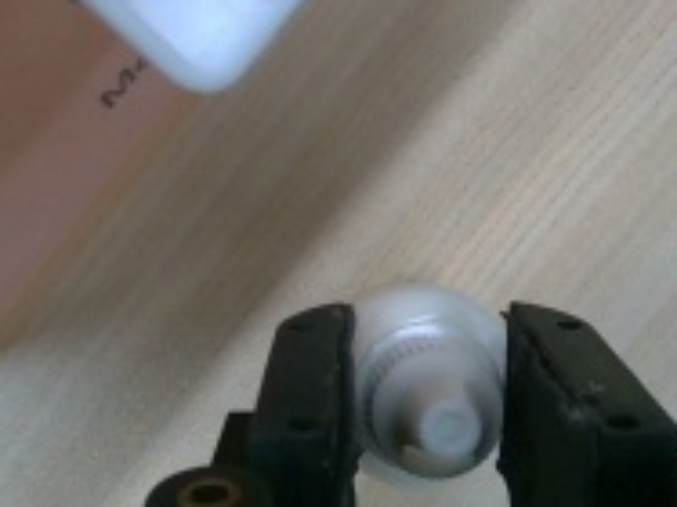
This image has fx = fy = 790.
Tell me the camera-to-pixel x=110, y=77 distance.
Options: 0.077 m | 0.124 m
0.124 m
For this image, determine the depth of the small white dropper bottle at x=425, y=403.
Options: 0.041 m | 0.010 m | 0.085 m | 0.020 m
0.085 m
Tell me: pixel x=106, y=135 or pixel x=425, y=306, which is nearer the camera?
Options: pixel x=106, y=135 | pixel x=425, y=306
pixel x=425, y=306
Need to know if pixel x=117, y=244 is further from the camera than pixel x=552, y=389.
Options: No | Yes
Yes
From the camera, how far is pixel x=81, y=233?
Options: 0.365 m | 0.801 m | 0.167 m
0.167 m
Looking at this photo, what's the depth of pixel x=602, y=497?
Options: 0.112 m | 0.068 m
0.068 m
